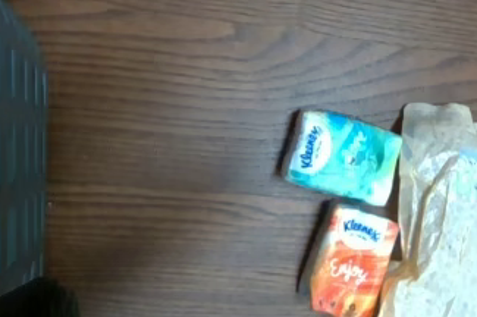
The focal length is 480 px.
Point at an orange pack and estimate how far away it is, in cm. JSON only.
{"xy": [345, 270], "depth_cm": 33.1}
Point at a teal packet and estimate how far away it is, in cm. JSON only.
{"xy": [342, 157], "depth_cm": 32.7}
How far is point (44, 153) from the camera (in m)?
0.30
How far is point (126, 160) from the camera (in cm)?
32.7
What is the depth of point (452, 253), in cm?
33.4
